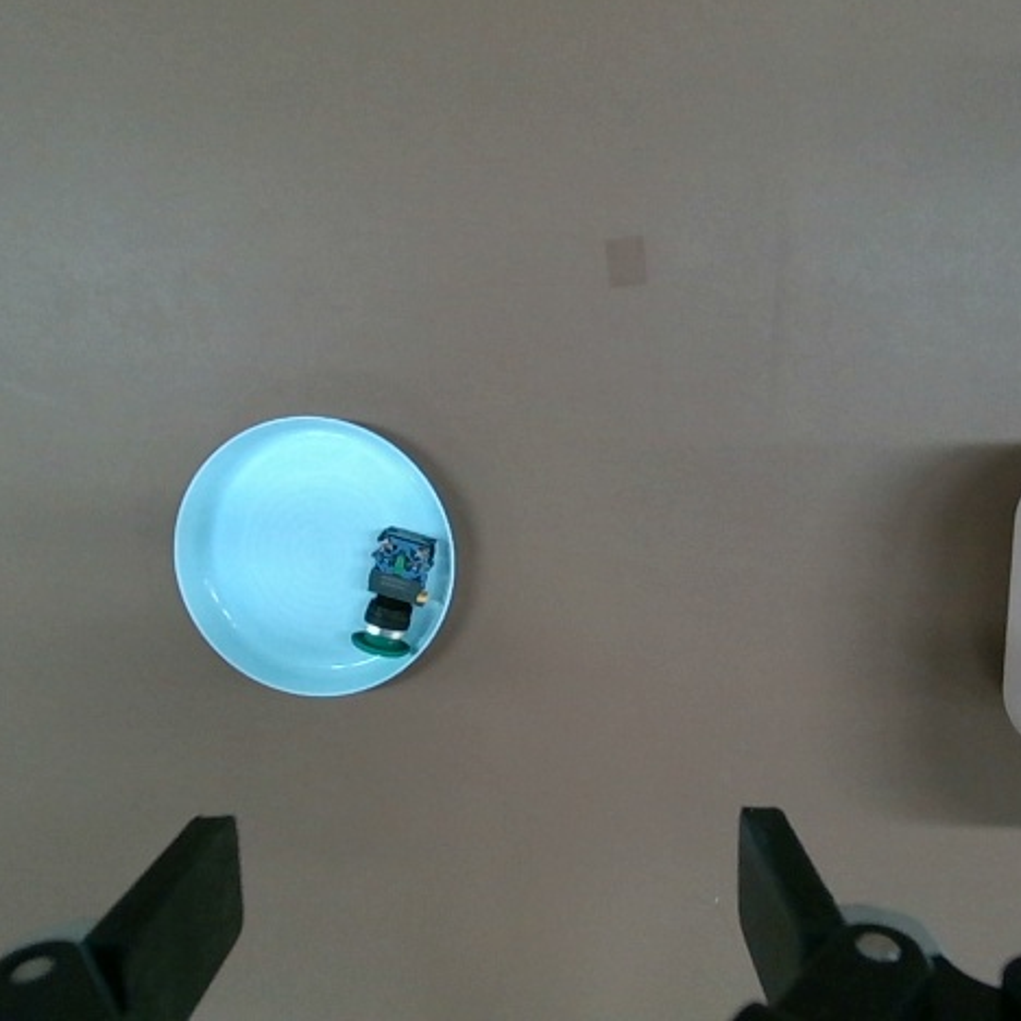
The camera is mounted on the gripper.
width (the light blue plate) ... 18 cm
depth to the light blue plate ... 56 cm
